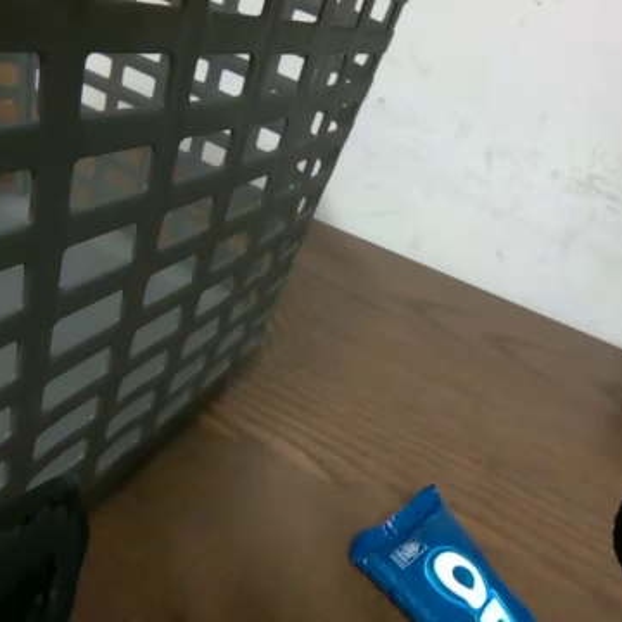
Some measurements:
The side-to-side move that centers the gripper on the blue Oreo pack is 0.04 meters right.
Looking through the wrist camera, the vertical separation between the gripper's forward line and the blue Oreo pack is 0.15 meters down.
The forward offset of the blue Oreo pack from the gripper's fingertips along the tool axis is 0.12 meters.
